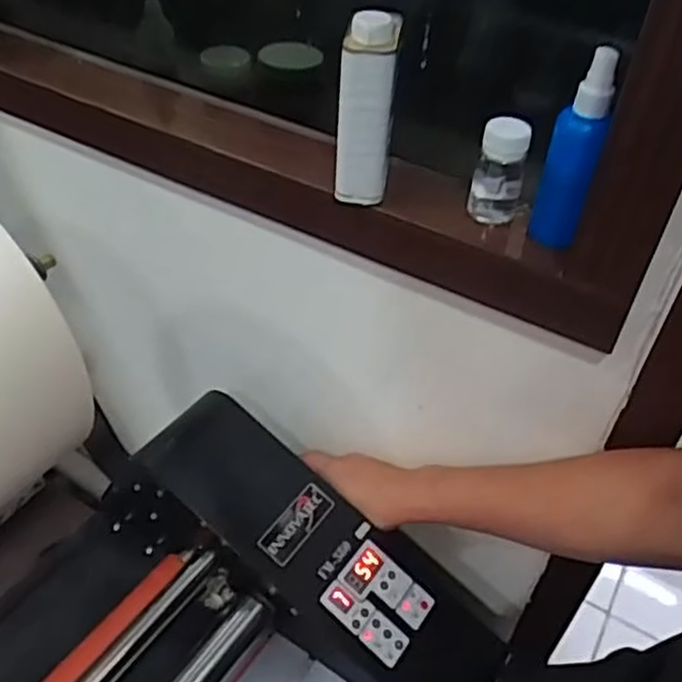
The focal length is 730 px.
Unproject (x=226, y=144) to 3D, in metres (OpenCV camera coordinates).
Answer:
(-0.096, -0.165, 0.606)

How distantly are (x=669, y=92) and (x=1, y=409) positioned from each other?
46.9 centimetres

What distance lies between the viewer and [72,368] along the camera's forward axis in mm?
516

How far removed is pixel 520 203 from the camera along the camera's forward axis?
554mm

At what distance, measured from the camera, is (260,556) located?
637 millimetres

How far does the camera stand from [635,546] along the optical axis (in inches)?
20.61

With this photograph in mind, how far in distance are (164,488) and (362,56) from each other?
39.6 cm

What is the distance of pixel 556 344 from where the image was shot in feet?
1.786

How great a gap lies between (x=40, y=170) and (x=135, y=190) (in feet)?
0.470

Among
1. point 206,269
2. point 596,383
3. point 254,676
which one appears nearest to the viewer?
point 596,383

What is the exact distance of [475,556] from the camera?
76.1 centimetres

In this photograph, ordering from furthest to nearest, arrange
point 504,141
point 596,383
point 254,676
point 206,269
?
point 206,269 > point 254,676 > point 596,383 > point 504,141

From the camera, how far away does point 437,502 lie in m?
0.636

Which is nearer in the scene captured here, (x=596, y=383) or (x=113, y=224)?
(x=596, y=383)

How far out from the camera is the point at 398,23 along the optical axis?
0.509m

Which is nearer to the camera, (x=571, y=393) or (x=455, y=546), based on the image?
(x=571, y=393)

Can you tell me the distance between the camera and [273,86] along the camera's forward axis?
63.7 cm

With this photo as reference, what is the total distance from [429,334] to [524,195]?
13.7 cm

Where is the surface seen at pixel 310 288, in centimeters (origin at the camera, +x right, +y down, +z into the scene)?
(-2.8, -4.7, 65.7)

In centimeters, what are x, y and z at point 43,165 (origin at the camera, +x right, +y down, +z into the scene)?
(-31.7, -18.7, 76.6)

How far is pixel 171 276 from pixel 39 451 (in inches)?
10.78

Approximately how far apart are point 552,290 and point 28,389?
1.230 feet
